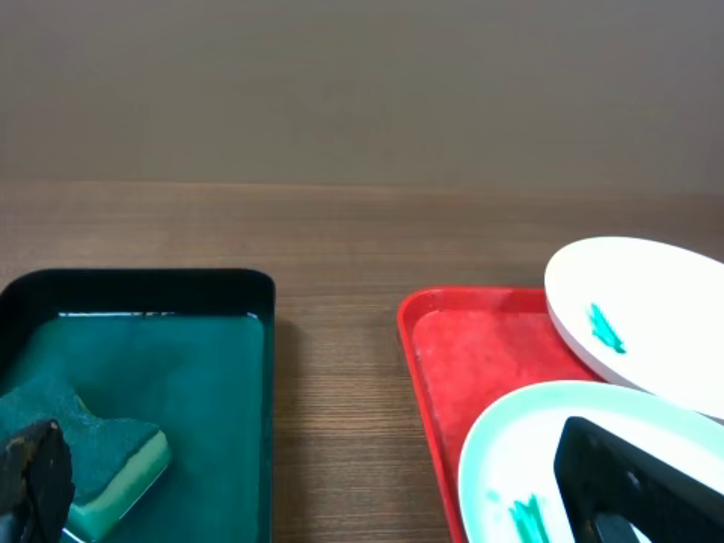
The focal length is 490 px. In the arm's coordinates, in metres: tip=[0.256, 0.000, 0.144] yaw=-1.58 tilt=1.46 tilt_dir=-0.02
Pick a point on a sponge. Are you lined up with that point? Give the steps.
Sponge: pixel (118, 445)
Going straight down, the gripper lands: below the picture
Gap right in the picture ≈ -0.090 m
Gap up in the picture ≈ 0.093 m
Picture right, in the arm's axes = (cos(yaw), sin(yaw)) = (cos(-1.58), sin(-1.58)) = (-0.009, -1.000)
Picture up, in the arm's axes = (-sin(yaw), cos(yaw)) = (1.000, -0.009)
Move = gap right × picture right + gap up × picture up = -0.090 × (-0.009, -1.000) + 0.093 × (1.000, -0.009) = (0.094, 0.089) m
Goal = tip + move = (0.256, 0.000) + (0.094, 0.089) = (0.350, 0.089) m
Length of the move = √(0.094² + 0.089²) = 0.129 m
Lined up (within 0.02 m)? 0.129 ≥ 0.02, so no
